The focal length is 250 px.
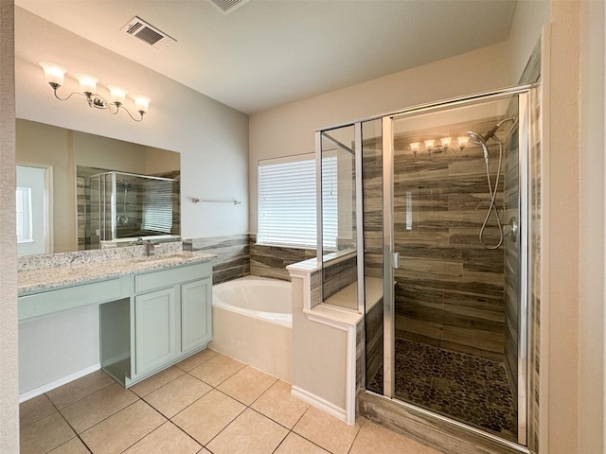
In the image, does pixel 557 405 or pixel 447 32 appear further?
pixel 447 32

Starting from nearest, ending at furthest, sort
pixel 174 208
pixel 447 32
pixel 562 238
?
pixel 562 238 → pixel 447 32 → pixel 174 208

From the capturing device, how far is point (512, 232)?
1579 mm

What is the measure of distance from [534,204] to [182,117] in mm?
2954

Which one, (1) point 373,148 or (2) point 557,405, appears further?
(1) point 373,148

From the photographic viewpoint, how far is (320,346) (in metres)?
1.70

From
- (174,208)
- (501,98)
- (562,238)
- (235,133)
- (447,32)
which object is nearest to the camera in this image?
(562,238)

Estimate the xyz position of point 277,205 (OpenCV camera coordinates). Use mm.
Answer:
(-322, -274, 3232)

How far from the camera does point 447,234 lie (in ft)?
7.31

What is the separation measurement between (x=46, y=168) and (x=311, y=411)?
2.50 metres

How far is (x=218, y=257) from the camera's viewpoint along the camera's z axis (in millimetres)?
2961

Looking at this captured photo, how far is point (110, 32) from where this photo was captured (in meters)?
1.88

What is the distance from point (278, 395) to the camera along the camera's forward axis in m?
1.80

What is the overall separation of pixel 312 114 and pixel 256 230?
162cm

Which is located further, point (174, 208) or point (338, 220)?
point (174, 208)

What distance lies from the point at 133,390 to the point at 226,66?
9.11 ft

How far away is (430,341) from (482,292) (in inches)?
24.8

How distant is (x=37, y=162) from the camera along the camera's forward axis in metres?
1.76

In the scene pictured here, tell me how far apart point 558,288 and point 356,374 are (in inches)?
45.0

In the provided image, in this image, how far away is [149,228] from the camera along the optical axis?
2.42 metres

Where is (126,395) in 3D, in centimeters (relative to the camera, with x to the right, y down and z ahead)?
(-126, 121, 180)

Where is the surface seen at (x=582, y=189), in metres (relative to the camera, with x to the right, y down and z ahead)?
(1.10, -0.15, 0.99)

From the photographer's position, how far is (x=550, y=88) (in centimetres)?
106
